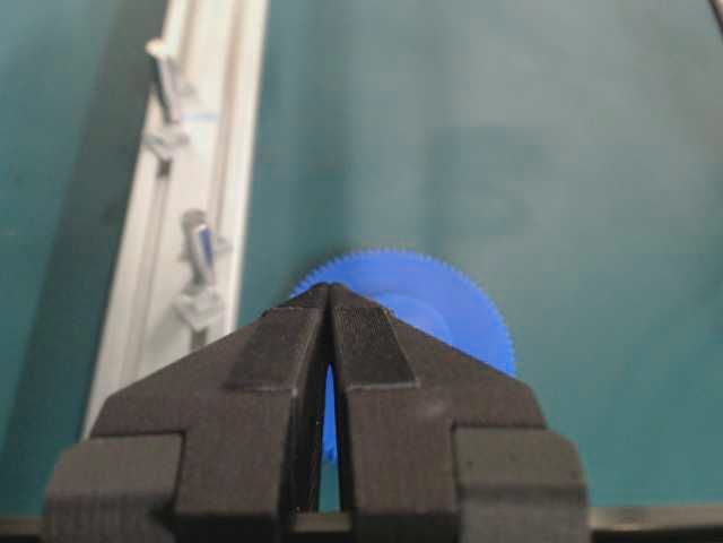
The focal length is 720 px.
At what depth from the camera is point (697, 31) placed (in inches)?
21.85

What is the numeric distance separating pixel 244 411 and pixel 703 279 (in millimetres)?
406

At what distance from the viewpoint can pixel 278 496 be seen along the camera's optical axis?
0.08 meters

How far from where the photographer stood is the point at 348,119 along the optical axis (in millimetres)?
466

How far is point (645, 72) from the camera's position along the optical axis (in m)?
0.52

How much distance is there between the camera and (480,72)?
50.8 centimetres

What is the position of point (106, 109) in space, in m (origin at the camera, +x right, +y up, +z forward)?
(-0.153, 0.100, 0.455)

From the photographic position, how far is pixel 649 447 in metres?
0.37

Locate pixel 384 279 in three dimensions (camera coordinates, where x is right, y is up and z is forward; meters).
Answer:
(0.020, -0.007, 0.399)

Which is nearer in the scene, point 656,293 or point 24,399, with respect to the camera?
point 24,399

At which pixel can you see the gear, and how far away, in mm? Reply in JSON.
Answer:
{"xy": [452, 306], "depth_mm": 393}

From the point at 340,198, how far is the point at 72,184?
15.7cm

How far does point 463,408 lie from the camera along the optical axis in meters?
0.09

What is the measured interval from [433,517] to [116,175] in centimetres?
38.5

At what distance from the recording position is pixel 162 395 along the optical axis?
0.10 meters

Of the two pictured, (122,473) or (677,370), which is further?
(677,370)

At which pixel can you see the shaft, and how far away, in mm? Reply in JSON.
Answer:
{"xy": [164, 72], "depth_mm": 384}

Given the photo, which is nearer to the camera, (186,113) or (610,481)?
(610,481)

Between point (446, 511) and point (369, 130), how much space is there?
1.305 feet
